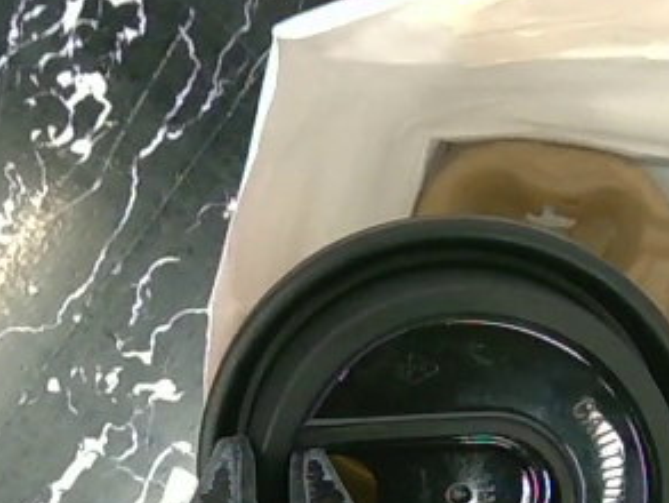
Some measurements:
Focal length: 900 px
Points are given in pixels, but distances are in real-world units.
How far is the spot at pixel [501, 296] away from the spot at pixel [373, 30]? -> approx 0.10 meters
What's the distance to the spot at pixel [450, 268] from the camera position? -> The depth is 0.15 meters.
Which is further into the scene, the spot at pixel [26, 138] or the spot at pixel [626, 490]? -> I think the spot at pixel [26, 138].
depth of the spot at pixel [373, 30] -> Around 0.23 meters.
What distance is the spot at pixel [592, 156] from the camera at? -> 0.24 meters from the camera.
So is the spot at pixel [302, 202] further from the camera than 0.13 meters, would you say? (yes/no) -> yes
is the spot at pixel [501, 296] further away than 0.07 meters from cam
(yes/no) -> yes
